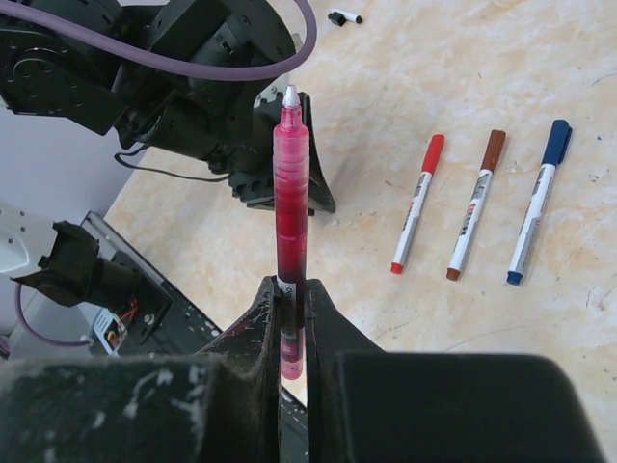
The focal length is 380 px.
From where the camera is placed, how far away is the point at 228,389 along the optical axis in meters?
0.042

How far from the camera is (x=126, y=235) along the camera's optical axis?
2.121 feet

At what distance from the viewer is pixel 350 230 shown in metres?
0.386

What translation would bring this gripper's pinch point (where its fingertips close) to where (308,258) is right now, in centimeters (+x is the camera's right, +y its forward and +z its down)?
(0.4, 25.2, 0.6)

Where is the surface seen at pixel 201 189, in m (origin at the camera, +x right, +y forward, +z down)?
(-0.164, 0.575, -0.069)

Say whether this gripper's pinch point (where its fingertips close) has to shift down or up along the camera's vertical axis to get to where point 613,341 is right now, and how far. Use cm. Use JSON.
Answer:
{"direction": "down", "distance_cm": 4.7}

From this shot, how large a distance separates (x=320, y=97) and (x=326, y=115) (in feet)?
0.125

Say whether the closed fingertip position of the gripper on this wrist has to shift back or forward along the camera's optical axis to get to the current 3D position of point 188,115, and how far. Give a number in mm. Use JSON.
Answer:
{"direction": "forward", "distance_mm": 109}

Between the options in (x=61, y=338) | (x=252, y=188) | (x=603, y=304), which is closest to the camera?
(x=603, y=304)

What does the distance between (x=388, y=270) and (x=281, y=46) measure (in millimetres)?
205

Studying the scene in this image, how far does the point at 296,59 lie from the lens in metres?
0.236

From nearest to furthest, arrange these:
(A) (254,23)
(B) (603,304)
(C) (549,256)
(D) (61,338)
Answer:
(A) (254,23) → (B) (603,304) → (C) (549,256) → (D) (61,338)

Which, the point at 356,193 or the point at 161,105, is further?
the point at 356,193

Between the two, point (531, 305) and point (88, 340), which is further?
point (88, 340)

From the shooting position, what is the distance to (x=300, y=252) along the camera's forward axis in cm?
11.8

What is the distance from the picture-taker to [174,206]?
0.598 metres

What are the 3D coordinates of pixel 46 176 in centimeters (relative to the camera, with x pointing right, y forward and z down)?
(-49.0, 69.9, -11.0)

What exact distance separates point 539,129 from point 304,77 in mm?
334

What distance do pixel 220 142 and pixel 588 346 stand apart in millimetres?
288

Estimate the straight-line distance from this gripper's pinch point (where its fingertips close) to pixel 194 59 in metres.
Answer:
0.163

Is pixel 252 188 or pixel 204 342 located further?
pixel 204 342

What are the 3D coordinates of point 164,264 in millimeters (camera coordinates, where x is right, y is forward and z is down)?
(-209, 546, 44)

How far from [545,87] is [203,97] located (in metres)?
0.295

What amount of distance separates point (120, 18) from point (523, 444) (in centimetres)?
29.1

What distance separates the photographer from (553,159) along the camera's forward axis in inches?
11.52

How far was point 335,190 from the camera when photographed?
42.1 cm

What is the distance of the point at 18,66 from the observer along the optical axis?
0.204 metres
